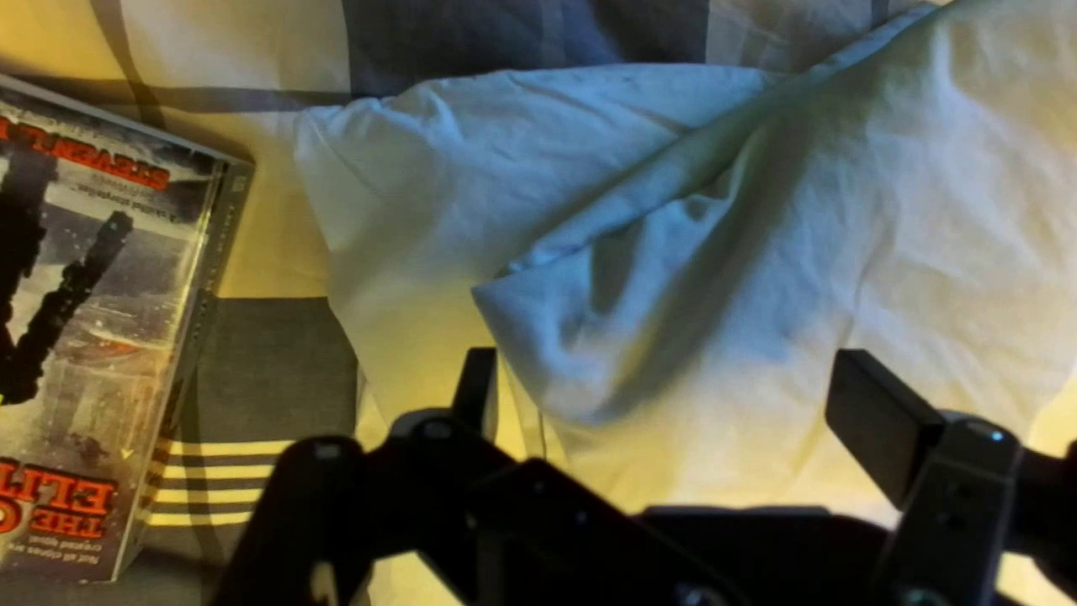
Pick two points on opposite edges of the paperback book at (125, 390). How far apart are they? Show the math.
Actual span: about 17.2 cm
Endpoints: (125, 118), (125, 568)
Span in pixels = 568 - 118 = 450 px
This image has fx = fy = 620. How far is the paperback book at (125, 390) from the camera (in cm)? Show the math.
Depth = focal length * actual span / span in pixels = 620 * 17.2 / 450 = 23.7 cm
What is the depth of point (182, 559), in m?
0.264
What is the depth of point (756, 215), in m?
0.182
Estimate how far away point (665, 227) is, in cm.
17.9
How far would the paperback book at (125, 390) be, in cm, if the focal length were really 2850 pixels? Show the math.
Depth = focal length * actual span / span in pixels = 2850 * 17.2 / 450 = 108.9 cm
